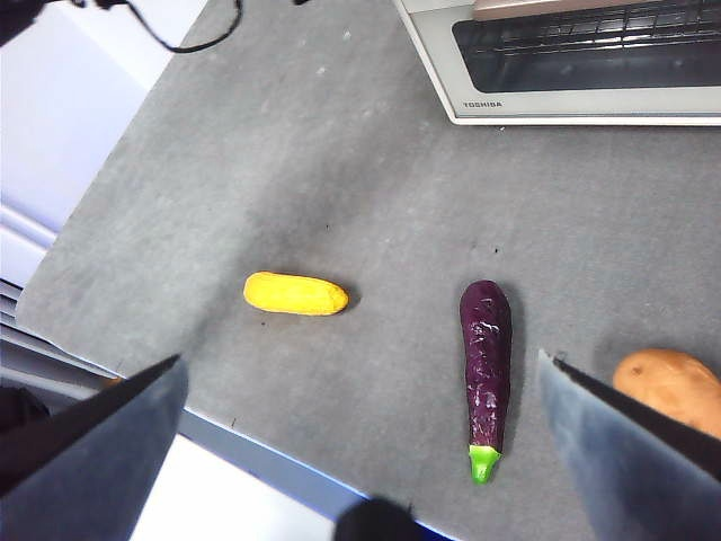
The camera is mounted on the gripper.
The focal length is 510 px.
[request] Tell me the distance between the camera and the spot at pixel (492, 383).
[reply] 0.411m
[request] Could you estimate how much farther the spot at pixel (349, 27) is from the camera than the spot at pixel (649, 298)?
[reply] 0.360m
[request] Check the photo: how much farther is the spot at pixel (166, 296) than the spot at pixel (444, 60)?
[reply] 0.205m
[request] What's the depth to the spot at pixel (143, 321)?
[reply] 0.689m
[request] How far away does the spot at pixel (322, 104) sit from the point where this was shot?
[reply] 0.728m
